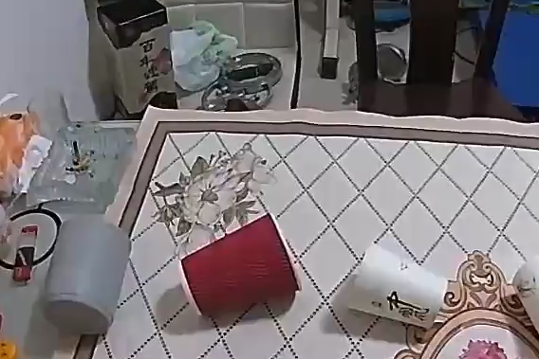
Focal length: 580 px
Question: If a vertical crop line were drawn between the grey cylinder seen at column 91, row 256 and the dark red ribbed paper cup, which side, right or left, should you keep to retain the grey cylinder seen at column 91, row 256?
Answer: left

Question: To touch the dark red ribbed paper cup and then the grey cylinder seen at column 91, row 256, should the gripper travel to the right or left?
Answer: left

